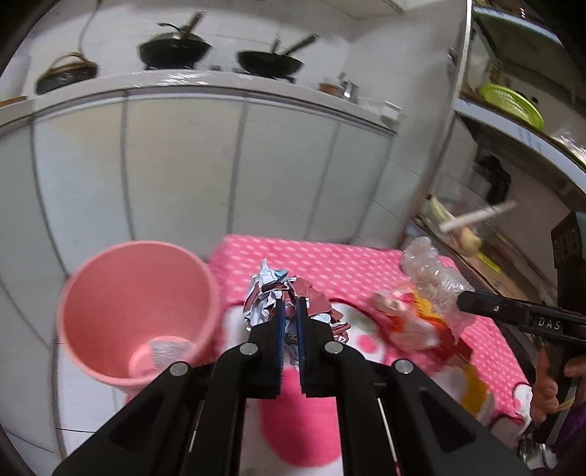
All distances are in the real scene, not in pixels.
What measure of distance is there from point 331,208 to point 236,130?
60.7 cm

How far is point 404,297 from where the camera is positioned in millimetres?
296

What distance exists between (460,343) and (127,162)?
92.1 cm

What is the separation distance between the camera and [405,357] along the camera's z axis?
0.795ft

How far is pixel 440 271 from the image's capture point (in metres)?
0.173

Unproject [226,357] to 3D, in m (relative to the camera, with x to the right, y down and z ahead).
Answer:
(-0.023, 0.039, 0.073)

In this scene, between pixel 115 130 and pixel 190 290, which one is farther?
pixel 115 130

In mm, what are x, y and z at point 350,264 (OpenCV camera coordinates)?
(100, 27, 371)

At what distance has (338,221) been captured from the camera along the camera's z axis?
3.878 feet

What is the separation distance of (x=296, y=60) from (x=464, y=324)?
1.050m

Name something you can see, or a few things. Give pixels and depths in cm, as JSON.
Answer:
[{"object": "polka-dot counter", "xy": [330, 264], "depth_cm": 35.9}, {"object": "pink bin", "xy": [139, 311], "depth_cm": 33.1}]

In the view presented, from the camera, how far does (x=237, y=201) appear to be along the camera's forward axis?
2.746 feet

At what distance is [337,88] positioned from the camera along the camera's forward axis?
0.973 meters

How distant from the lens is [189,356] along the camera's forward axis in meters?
0.184

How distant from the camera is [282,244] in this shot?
362 mm

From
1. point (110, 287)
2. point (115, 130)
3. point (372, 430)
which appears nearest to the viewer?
point (372, 430)

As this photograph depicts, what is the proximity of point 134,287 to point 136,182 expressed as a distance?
1.551 ft

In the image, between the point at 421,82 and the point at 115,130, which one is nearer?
the point at 115,130
